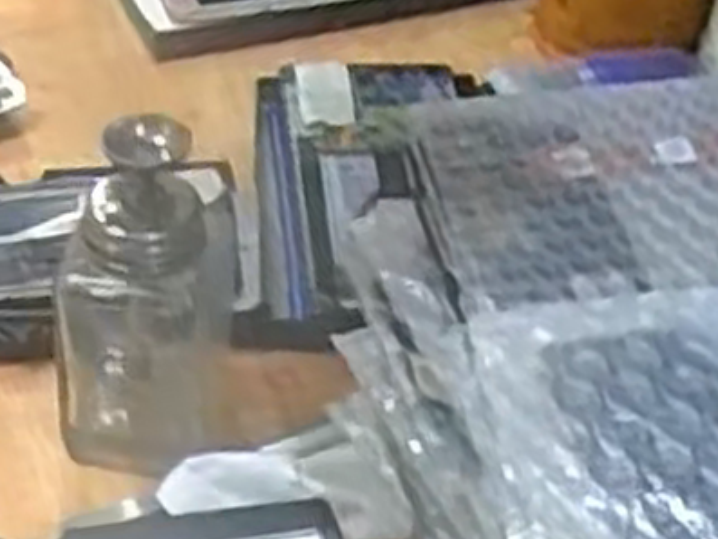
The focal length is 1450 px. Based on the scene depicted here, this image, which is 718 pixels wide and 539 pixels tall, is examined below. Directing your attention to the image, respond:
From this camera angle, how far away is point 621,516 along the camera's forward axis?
11.94 inches

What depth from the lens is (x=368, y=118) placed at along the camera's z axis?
63.4cm

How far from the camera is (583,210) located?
0.392 m

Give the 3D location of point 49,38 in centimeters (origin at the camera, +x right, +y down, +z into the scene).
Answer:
(-15.3, -11.6, 71.5)

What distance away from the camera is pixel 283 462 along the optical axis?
0.484 metres

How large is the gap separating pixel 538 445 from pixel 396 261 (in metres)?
0.090

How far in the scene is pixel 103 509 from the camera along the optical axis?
480 mm

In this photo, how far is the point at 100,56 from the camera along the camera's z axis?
0.702m

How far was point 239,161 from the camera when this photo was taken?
63.2cm

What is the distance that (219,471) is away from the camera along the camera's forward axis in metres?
0.477

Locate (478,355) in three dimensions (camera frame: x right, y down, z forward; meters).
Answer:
(0.027, 0.020, 0.355)

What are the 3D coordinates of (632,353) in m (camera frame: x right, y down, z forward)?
(0.058, 0.019, 0.340)

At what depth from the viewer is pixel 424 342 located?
0.388 meters

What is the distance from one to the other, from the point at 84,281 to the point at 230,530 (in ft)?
0.310
